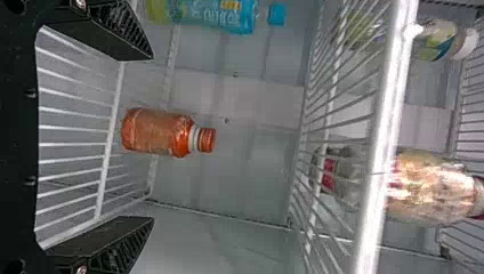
Query: How much does the orange bottle at (159, 131) measure along its longest side? Answer in m. Number only.
Result: 0.126
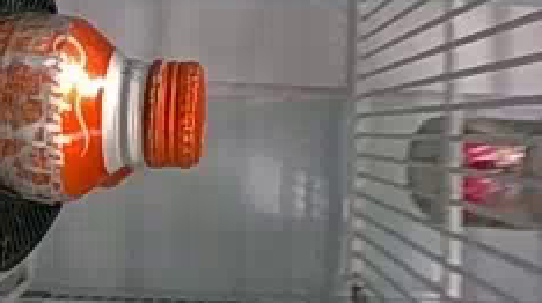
Query: How much does the cap at (177, 79) measure along its longest side? Answer in m. Number only.
Result: 0.035
